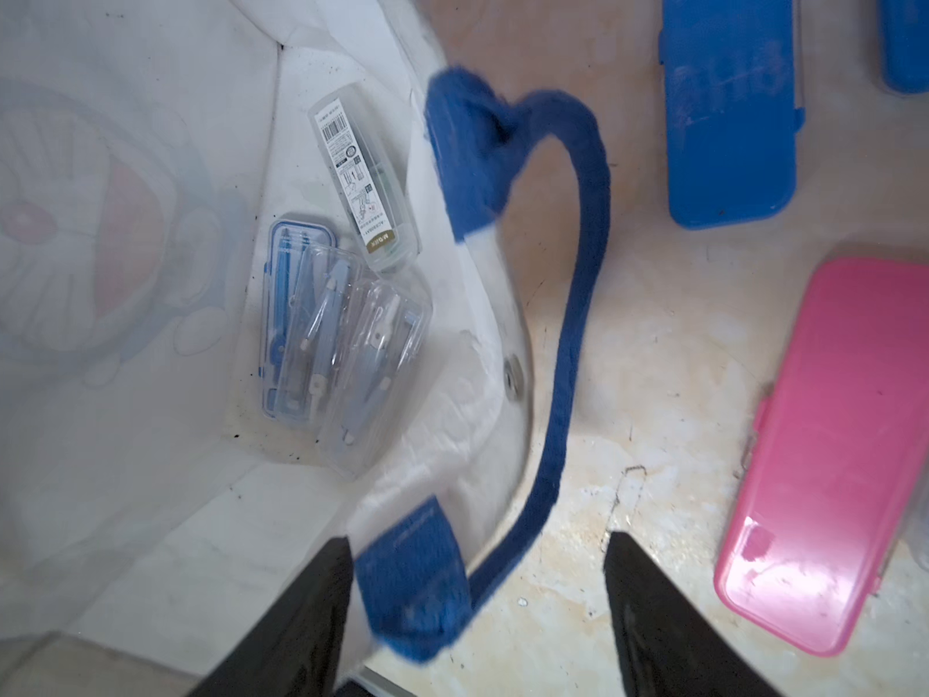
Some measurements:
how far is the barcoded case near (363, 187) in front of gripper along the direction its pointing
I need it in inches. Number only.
8.8

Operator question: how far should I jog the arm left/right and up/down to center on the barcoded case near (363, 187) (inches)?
left 2.9 / up 2.3

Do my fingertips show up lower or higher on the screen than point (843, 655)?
higher

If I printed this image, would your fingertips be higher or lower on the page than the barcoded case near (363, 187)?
lower

